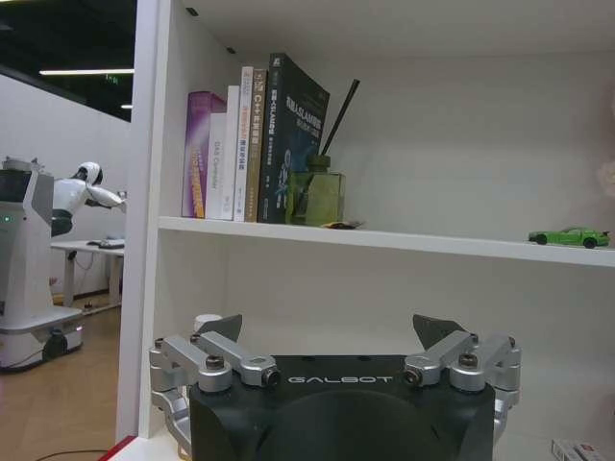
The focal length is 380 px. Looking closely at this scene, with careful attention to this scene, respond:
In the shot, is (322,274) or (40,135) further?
(40,135)

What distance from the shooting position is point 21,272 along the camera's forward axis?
231.8cm

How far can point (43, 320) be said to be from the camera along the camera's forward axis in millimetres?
2456

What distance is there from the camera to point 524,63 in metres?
0.643

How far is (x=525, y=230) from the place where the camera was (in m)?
0.651

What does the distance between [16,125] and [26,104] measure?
0.778 ft

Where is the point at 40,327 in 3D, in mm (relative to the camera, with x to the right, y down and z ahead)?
(-1718, 594, 2420)

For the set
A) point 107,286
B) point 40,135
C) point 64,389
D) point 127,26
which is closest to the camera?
point 64,389

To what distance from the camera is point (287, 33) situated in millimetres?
636

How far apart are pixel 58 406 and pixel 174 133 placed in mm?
2104

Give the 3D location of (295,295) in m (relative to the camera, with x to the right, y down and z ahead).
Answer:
(-0.025, 0.119, 0.759)

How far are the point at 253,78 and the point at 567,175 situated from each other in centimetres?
54.2

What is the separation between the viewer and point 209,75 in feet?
2.185

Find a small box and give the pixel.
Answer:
(582,448)

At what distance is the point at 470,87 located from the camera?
2.185 ft

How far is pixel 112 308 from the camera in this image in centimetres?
381.0

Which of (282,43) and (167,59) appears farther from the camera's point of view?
(282,43)

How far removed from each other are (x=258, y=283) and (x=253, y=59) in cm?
45.2
